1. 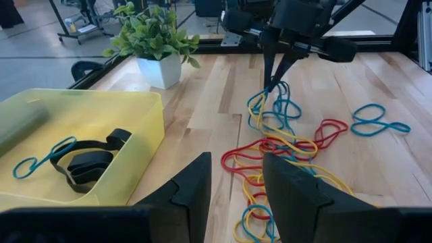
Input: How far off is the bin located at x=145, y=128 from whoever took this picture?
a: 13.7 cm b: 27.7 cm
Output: b
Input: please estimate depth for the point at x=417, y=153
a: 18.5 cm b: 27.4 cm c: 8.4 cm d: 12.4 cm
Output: b
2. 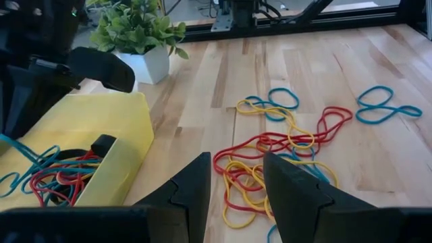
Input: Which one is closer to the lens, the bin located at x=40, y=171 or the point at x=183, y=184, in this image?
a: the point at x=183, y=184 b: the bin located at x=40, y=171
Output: a
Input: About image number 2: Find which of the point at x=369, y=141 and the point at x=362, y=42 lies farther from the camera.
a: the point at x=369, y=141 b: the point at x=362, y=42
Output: b
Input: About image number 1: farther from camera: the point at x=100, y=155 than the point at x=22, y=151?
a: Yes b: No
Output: b
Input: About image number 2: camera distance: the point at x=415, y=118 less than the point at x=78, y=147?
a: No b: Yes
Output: b
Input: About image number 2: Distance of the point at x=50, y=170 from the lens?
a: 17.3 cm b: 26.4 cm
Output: b
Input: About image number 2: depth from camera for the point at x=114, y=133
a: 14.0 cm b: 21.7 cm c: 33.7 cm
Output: c
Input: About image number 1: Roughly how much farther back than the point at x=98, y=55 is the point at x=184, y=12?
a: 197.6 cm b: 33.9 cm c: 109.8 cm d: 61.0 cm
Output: d
